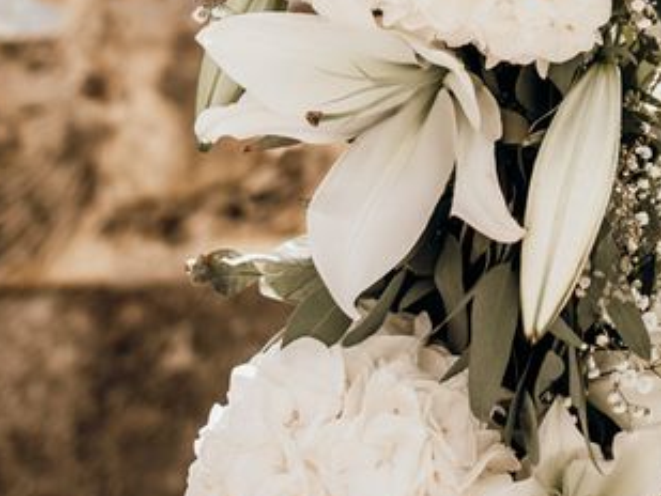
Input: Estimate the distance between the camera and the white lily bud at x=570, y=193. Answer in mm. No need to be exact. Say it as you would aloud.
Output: One thousand seventy-two millimetres
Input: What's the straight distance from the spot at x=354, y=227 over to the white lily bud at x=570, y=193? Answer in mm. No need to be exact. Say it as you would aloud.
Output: One hundred eight millimetres
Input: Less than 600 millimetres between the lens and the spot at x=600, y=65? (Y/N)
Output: N
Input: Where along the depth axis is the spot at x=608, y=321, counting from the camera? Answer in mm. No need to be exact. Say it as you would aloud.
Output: One thousand one hundred thirty-four millimetres
